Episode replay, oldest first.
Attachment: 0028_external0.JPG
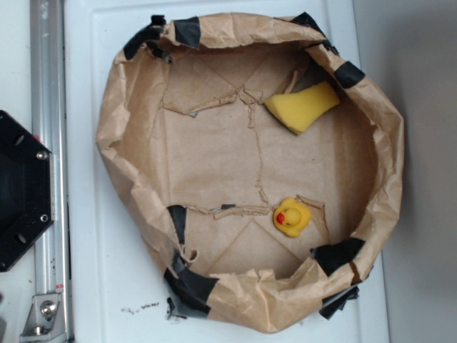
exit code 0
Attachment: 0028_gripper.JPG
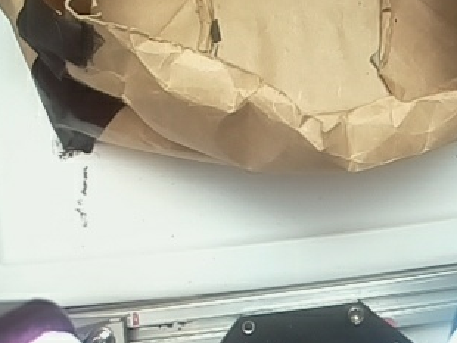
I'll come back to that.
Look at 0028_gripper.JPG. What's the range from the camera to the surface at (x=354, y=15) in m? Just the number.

0.299

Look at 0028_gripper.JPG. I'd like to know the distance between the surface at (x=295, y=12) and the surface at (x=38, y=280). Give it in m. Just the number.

0.233

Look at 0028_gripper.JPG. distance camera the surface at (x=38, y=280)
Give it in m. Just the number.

0.309

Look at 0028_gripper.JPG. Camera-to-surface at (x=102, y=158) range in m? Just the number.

0.311

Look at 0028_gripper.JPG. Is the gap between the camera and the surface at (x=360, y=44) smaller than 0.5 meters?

yes

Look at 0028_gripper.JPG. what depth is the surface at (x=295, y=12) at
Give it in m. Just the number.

0.300

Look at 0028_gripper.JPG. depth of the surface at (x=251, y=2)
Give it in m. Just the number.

0.302

